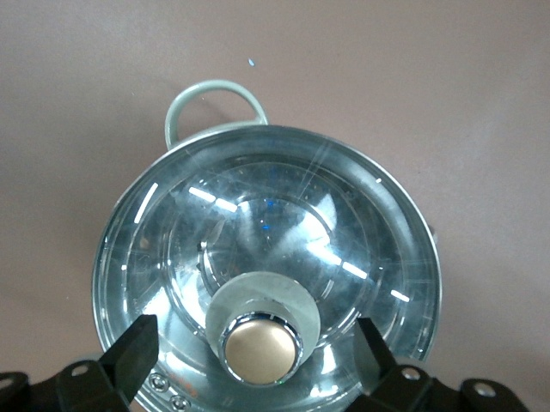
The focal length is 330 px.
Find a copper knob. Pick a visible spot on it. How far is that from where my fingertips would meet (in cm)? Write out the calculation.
Where the fingertips would meet: pixel (256, 335), depth ~ 16.4 cm
Copper knob: pixel (262, 345), depth ~ 18.0 cm
Forward = object depth - fingertip depth = 18.0 - 16.4 = 1.6 cm
Right of the fingertips ~ 0.2 cm
Down from the fingertips ~ 1.1 cm
Total distance = sqrt(forward**2 + right**2 + down**2) = sqrt(1.6**2 + 0.2**2 + 1.1**2) = 2.0 cm
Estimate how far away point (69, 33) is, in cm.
32.8
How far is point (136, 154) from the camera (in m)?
0.347
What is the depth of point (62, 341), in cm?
37.9
